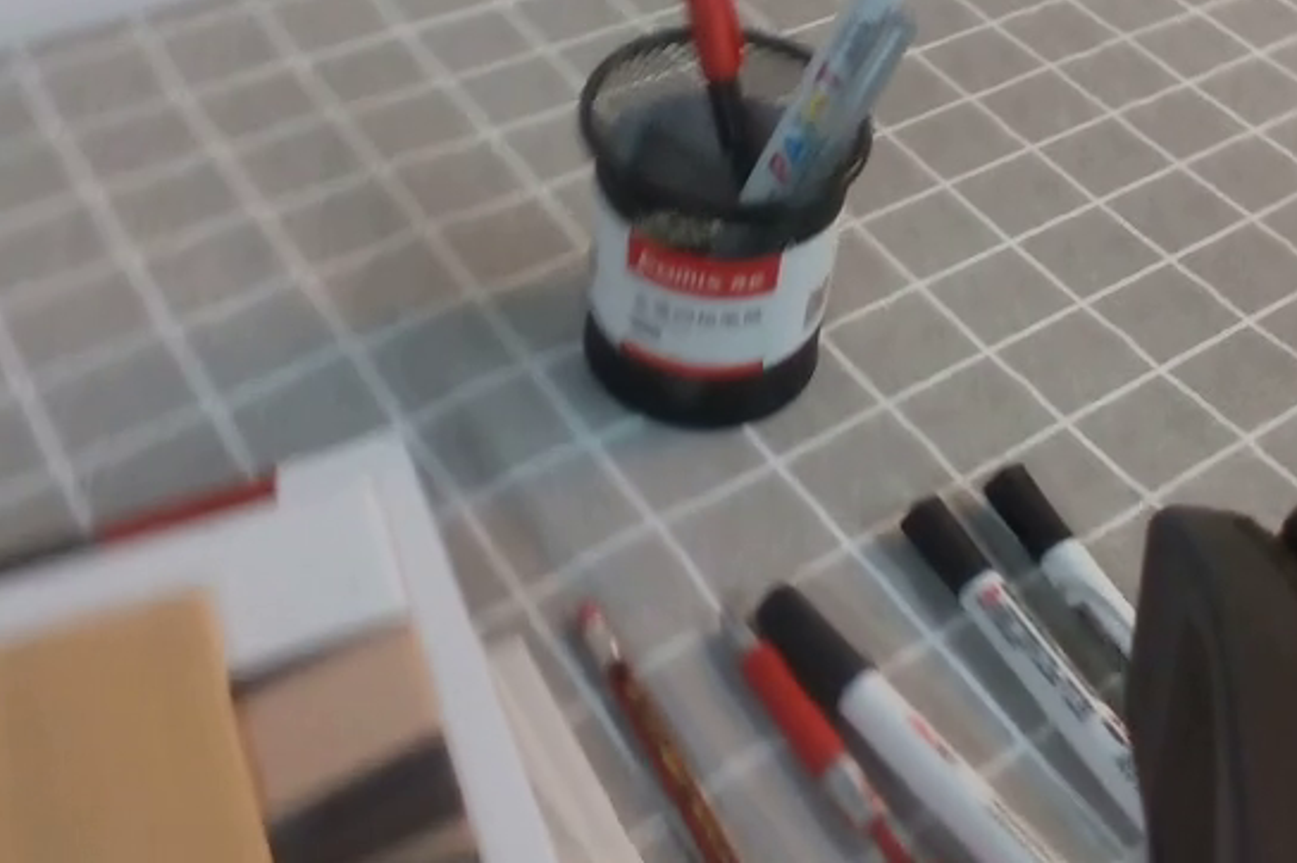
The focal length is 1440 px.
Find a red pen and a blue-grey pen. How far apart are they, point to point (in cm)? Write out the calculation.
Red pen: at (711, 20), depth ≈ 45.0 cm
Blue-grey pen: at (826, 77), depth ≈ 43.5 cm
Offset in the image plane ≈ 4.0 cm
Depth offset = 45.0 − 43.5 = 1.5 cm
Total distance = √(offset in the image plane² + depth offset²) = √(4.0² + 1.5²) = 4.3 cm
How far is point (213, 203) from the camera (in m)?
0.54
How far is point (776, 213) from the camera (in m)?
0.42
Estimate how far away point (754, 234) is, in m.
0.42
